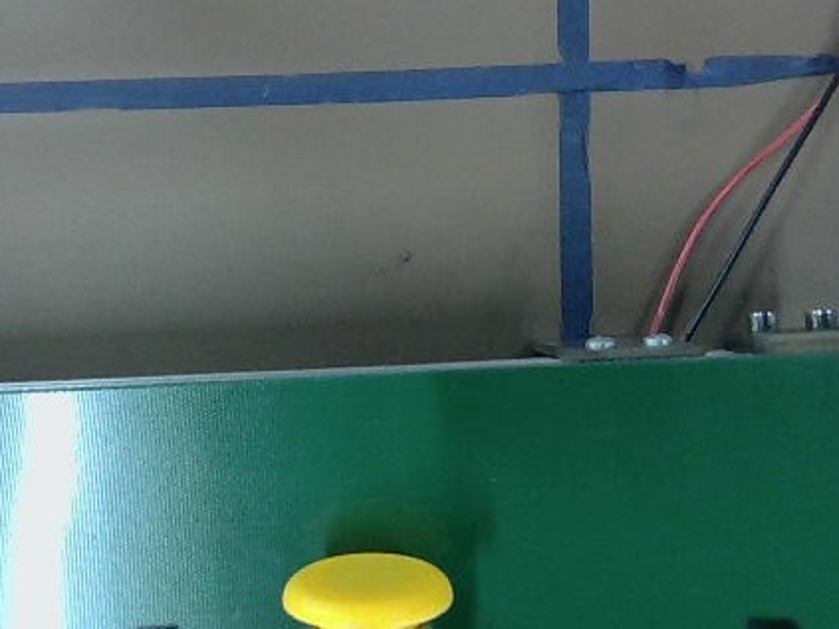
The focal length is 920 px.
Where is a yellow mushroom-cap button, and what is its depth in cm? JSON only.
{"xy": [365, 598], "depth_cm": 21.7}
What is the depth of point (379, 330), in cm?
30.1
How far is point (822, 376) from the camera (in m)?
0.227
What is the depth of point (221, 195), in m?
0.303
